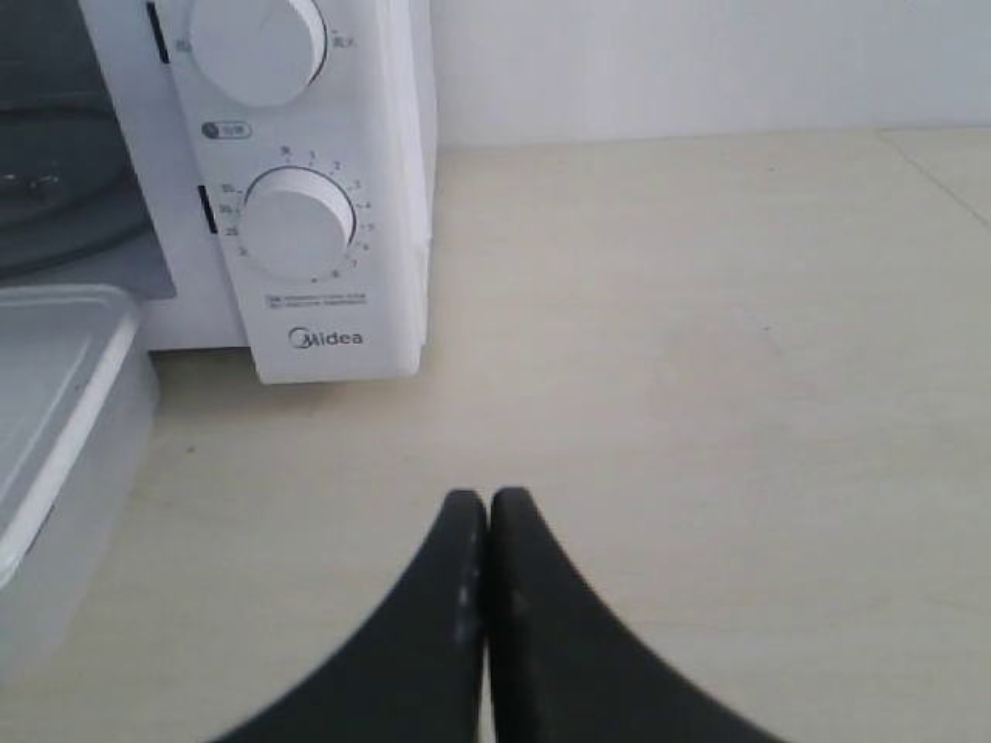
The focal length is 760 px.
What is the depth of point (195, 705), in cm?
27.3
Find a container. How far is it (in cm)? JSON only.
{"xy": [54, 434], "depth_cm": 29.4}
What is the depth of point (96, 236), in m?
0.432
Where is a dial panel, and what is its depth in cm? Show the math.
Pixel: (302, 217)
Edges: (240, 224), (353, 224)
Span in pixels = 353 - 240 = 113 px
Real span ≈ 4.6 cm
Depth = focal length * real span / span in pixels = 760 * 4.6 / 113 = 30.9 cm
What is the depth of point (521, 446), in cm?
36.8
